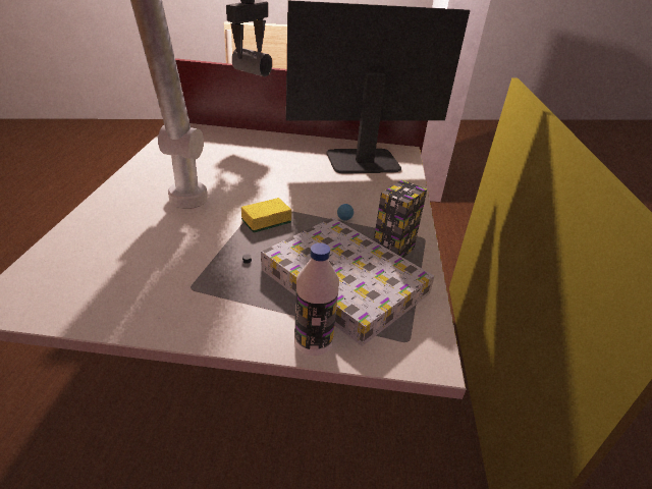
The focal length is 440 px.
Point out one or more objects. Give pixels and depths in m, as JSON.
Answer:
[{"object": "box", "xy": [399, 217], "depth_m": 0.929}, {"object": "sponge", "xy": [266, 214], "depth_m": 1.060}, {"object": "bottle", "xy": [316, 303], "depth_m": 0.695}]

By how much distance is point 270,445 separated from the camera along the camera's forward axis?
130.0cm

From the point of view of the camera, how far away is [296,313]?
734 mm

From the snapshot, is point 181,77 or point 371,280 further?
point 181,77

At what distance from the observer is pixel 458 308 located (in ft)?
5.756

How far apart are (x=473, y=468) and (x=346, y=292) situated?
2.690ft

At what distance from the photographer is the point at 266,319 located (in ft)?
2.720

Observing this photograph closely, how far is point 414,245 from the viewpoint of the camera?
40.96 inches

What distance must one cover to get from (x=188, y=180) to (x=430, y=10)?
2.615 ft

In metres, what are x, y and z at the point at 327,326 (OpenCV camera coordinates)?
(0.003, 0.136, 0.734)

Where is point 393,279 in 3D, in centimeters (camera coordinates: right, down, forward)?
(13.4, 6.9, 87.2)

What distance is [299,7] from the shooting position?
114.3 centimetres

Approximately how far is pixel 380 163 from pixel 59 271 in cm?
93.7

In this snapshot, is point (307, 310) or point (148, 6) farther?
point (148, 6)

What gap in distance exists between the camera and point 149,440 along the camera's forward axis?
128.7 centimetres

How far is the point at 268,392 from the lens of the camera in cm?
144.8

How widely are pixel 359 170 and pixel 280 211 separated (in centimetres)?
38.5

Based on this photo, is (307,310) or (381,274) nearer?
(307,310)
